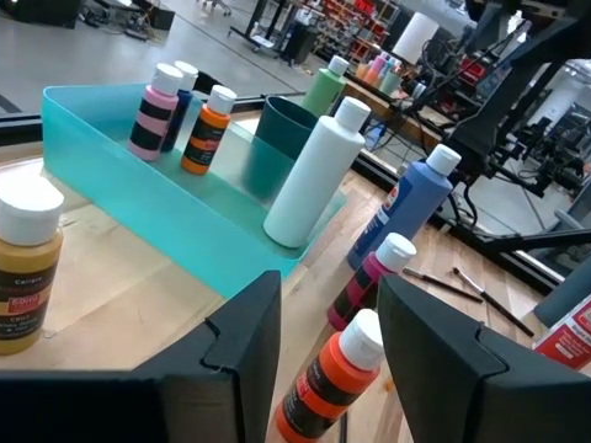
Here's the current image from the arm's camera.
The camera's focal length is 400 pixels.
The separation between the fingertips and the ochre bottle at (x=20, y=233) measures 15.8 cm.
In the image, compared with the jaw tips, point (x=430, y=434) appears lower.
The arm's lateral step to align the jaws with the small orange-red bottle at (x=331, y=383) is 1.2 cm to the right.
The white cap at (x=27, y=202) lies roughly 15.4 cm from the fingertips.
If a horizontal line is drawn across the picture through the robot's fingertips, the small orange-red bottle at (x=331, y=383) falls below it.
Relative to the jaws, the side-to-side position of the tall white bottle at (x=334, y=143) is 2.7 cm to the right.
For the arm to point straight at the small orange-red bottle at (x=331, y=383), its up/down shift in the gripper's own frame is 11.0 cm down.
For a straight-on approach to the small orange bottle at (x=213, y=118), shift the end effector 9.9 cm to the left and 1.6 cm up.
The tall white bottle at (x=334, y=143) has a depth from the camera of 37.1 cm.
